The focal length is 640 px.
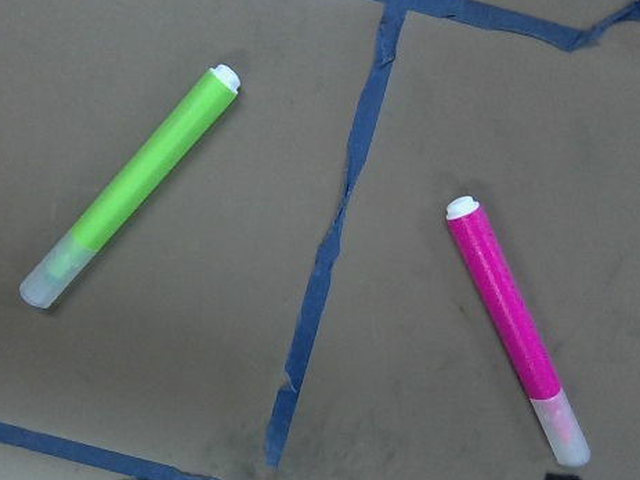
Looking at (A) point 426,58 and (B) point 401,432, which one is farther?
(B) point 401,432

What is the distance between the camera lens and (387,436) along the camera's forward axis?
0.30 meters

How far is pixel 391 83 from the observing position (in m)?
0.28

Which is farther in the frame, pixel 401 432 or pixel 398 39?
pixel 401 432

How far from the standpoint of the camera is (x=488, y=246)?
0.914 ft

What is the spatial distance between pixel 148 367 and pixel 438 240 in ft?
0.47

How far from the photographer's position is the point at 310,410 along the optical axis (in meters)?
0.30

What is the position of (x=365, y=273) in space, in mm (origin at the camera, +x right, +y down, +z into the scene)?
(20, 15, 288)

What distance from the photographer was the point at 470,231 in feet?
0.91

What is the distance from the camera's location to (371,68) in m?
0.28

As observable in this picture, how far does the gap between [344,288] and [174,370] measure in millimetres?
87

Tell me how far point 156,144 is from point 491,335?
17.1 centimetres

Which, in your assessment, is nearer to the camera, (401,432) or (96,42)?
(96,42)

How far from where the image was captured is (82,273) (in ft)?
0.93

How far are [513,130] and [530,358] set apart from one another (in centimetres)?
10.1

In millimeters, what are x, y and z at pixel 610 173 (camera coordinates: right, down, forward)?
(127, -29, 285)

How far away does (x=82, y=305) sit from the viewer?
0.939 feet

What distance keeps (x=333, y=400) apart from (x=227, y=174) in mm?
114

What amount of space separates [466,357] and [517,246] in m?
0.06

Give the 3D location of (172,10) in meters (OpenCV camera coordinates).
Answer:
(-0.063, -0.097, 0.271)

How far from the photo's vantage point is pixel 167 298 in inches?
11.30
